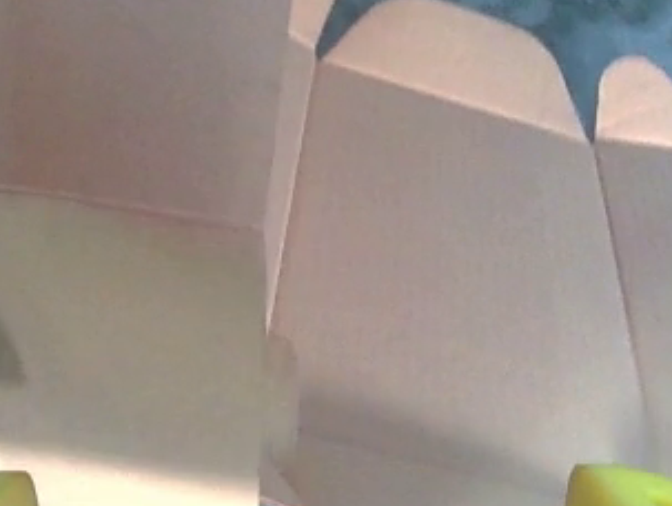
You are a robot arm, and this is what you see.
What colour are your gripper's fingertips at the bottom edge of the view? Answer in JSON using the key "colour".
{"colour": "yellow-green"}
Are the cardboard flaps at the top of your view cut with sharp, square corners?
No, the flaps at the top have rounded corners.
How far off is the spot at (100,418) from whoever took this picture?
4.3 inches
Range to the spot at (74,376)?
4.1 inches
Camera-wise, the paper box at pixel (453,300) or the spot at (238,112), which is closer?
the spot at (238,112)
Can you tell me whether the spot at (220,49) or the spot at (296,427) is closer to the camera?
the spot at (220,49)
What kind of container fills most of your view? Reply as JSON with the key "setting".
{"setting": "an open cardboard box"}
